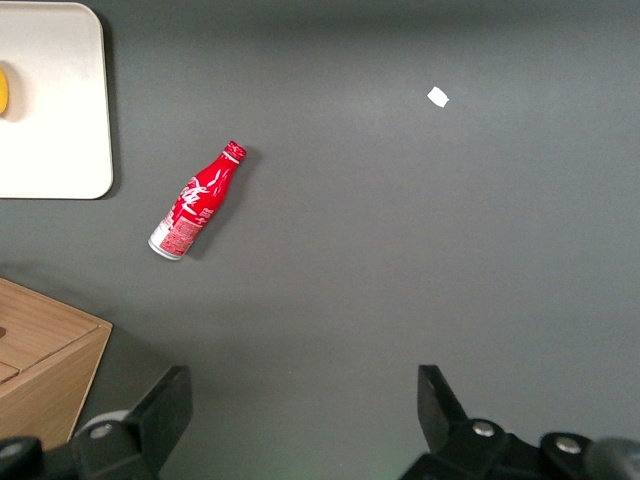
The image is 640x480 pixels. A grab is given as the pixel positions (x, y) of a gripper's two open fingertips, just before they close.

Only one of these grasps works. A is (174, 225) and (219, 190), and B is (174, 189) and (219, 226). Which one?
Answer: B

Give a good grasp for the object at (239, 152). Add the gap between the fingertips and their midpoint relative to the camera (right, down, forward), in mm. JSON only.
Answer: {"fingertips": [[183, 185], [222, 215]], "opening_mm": 70, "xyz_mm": [-173, -57, 548]}

